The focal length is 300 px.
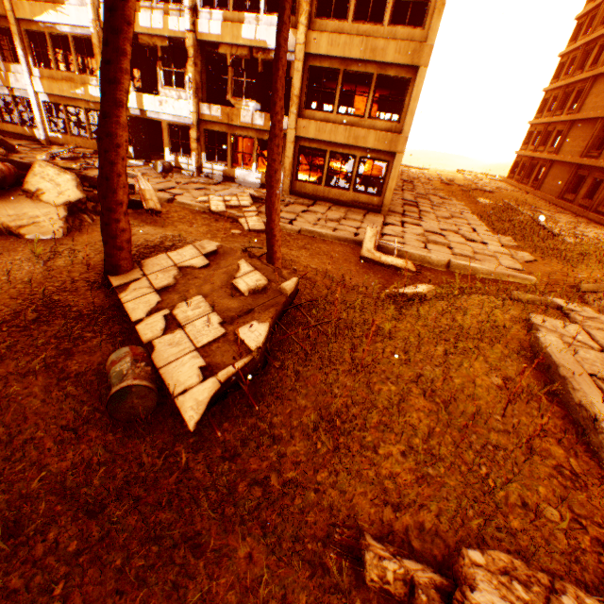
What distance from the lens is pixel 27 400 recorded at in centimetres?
358

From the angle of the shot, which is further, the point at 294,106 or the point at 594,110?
the point at 594,110

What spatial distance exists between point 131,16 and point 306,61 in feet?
35.9

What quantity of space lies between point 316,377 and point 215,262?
3.27 metres

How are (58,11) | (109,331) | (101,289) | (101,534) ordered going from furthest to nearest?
(58,11) > (101,289) > (109,331) > (101,534)

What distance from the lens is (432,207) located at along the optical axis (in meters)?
17.6

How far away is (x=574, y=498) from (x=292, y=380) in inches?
123

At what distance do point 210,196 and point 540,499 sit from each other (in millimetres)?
12532

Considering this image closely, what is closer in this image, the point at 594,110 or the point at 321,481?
the point at 321,481

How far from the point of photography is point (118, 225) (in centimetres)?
511

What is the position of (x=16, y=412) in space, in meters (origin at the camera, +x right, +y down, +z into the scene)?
(-3.24, 1.26, 3.43)

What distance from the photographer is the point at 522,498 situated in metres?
2.77

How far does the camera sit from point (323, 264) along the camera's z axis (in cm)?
823

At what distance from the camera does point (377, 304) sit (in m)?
6.18

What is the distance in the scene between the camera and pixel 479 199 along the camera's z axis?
20.8 meters

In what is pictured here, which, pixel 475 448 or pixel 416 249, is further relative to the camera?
pixel 416 249

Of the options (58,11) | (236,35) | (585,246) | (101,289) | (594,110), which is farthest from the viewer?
(594,110)

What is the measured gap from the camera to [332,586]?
238cm

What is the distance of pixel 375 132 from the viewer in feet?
42.5

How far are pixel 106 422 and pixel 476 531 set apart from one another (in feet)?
13.1

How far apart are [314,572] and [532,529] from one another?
1872 millimetres

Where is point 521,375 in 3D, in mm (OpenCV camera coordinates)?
(2376, 792, 3270)

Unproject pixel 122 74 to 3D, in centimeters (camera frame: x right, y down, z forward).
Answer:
(-248, -315, 417)
